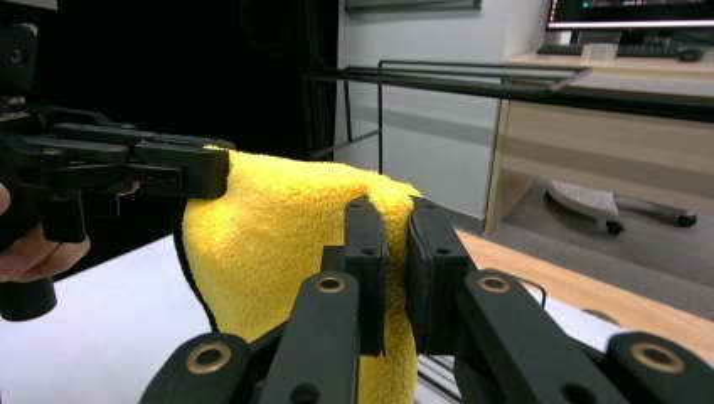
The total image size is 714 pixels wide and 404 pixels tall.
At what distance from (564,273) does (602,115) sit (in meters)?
0.992

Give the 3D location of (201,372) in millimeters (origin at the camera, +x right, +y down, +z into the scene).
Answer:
(-22, 24, 51)

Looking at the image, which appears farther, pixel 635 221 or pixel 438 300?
pixel 635 221

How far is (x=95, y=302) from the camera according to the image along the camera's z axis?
1.480ft

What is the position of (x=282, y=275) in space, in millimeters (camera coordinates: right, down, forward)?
(-29, 29, 142)

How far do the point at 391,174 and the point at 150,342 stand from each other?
1547 millimetres

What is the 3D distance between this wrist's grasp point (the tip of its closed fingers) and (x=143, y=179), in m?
0.119

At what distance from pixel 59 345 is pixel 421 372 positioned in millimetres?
386

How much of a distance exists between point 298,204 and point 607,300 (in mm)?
466

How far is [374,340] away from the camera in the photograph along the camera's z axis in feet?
0.267

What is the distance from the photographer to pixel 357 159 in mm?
1975

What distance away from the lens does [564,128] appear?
1.315 meters

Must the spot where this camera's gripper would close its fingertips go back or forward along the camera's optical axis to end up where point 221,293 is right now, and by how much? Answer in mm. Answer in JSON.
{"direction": "forward", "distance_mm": 56}

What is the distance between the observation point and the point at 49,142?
15.7 cm

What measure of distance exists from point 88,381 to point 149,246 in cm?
23.6

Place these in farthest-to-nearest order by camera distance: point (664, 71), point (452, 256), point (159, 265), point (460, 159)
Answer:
point (460, 159) > point (664, 71) > point (159, 265) > point (452, 256)

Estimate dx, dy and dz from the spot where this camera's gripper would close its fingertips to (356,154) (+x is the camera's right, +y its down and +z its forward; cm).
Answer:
(-1.0, -26.3, 186.1)

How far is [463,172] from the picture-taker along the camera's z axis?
1.597m

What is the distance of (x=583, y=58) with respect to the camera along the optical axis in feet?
4.166

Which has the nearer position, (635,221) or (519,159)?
(519,159)

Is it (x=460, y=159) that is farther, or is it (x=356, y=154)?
(x=356, y=154)

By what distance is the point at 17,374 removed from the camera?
0.363 metres

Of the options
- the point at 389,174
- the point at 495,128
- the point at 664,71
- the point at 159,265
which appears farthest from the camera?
the point at 389,174

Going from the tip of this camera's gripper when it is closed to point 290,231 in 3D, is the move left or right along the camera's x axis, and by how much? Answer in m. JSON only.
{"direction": "left", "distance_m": 0.034}

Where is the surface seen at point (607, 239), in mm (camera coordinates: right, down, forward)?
(1083, 165, 1570)

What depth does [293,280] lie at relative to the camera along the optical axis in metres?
0.139

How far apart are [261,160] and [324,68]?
145.7cm
